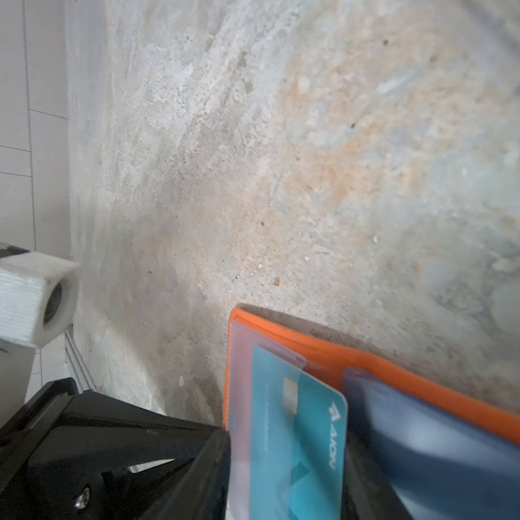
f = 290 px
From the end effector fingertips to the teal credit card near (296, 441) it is 1.1 cm.
